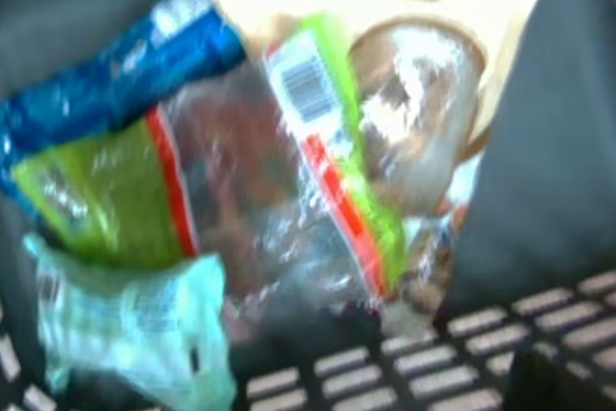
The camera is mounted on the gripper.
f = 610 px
sideways move to the teal packet - Left: 5cm
